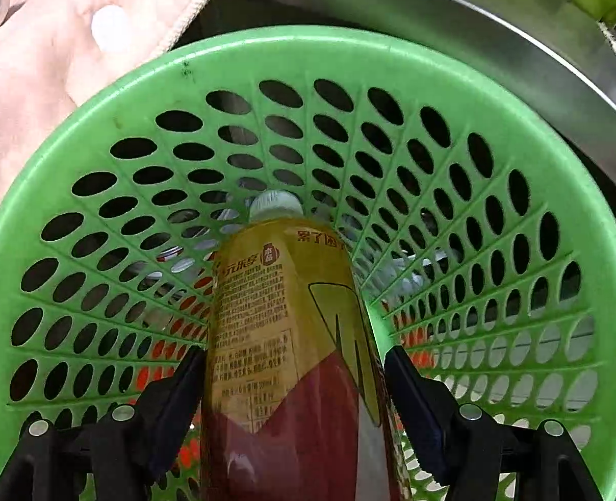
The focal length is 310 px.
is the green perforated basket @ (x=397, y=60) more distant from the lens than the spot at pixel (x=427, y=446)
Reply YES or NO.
YES.
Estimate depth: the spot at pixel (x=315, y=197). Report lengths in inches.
7.4 inches.
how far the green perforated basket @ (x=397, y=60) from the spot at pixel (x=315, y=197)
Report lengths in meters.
0.101 meters.
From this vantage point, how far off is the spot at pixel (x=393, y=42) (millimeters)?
99 millimeters.
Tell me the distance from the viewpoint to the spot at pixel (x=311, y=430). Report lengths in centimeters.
7.1 centimeters.
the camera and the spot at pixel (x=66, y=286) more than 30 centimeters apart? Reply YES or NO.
NO.
